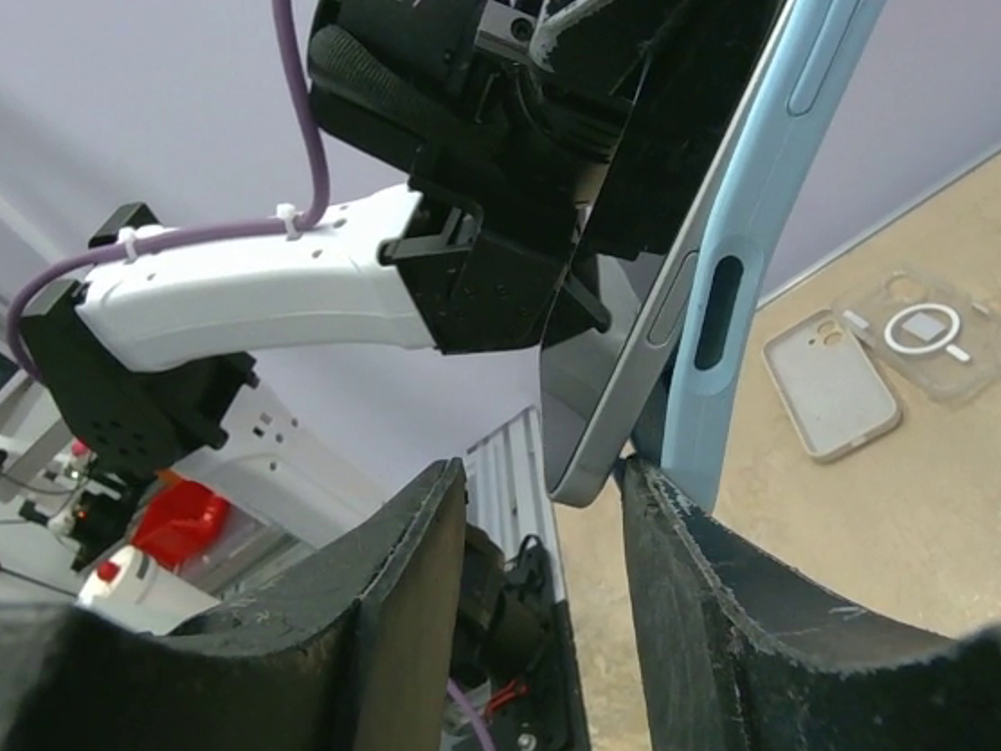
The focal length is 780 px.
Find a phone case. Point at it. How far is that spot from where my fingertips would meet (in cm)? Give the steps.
Where the fingertips would meet: at (537, 517), depth ~ 14.8 cm
Phone case: at (838, 395), depth ~ 62.7 cm
Forward = object depth - fingertip depth = 62.7 - 14.8 = 47.9 cm
Right of the fingertips ~ 23.5 cm
Down from the fingertips ~ -1.3 cm
Distance = sqrt(forward**2 + right**2 + down**2) = sqrt(47.9**2 + 23.5**2 + (-1.3)**2) = 53.4 cm
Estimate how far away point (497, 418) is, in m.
0.902
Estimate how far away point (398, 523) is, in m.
0.106
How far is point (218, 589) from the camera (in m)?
1.122
